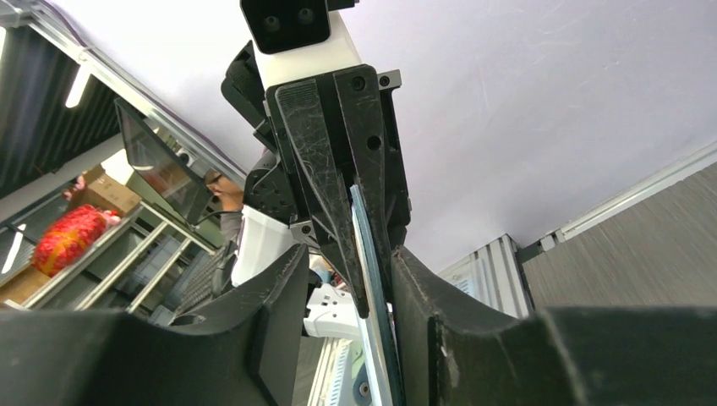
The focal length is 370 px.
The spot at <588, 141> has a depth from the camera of 604 millimetres.
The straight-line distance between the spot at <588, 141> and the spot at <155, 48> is 750 millimetres.
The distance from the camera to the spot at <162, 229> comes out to 4009 millimetres.
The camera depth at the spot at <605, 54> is 527 millimetres.
